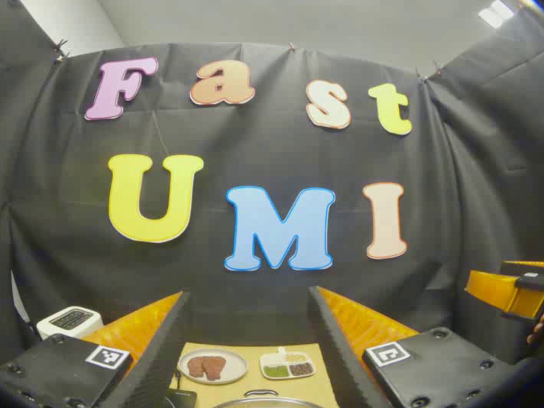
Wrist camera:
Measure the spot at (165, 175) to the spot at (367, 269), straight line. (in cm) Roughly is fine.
Approximately 83 cm.
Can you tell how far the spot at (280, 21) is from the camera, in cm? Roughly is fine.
Maybe 160 cm.
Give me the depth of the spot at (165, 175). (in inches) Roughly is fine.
Roughly 30 in.
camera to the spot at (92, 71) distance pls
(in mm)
Depth: 691 mm.
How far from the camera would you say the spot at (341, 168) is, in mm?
Around 865 mm.
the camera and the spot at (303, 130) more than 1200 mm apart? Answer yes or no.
no
